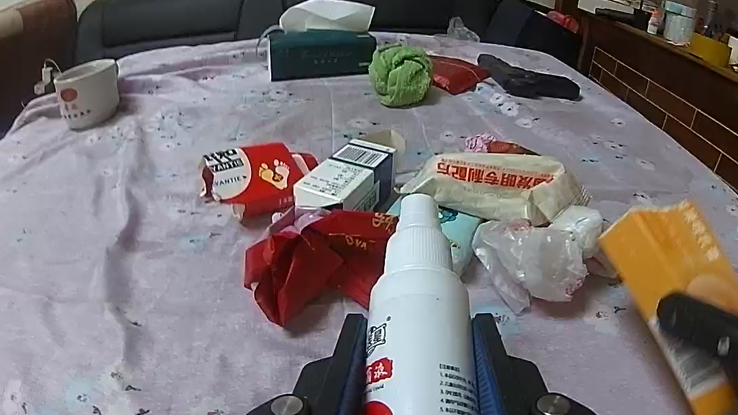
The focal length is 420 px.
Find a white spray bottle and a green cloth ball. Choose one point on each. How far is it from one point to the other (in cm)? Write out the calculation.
White spray bottle: pixel (421, 405), depth: about 8.7 cm
Green cloth ball: pixel (402, 72), depth: about 43.1 cm
Offset across the image: about 20.1 cm
Depth offset = 43.1 - 8.7 = 34.4 cm
Total distance = sqrt(offset across the image^2 + depth offset^2) = sqrt(20.1^2 + 34.4^2) = 39.8 cm
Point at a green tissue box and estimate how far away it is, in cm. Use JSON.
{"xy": [304, 53], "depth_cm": 49.0}
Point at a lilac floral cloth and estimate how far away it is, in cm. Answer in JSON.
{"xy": [67, 307], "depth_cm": 16.8}
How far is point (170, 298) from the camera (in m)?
0.192
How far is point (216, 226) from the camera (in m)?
0.246
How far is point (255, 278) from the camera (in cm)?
17.3
